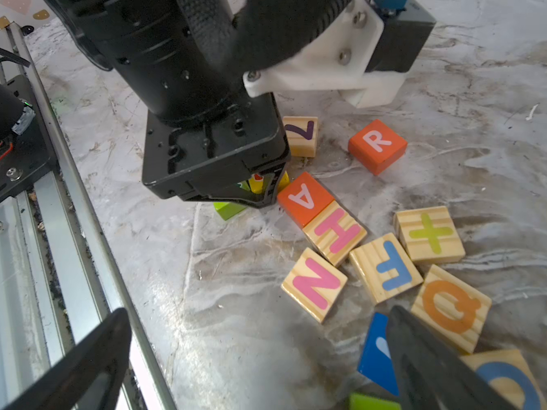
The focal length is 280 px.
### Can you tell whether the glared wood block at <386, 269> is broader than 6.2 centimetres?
no

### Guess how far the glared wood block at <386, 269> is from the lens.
~0.161 metres

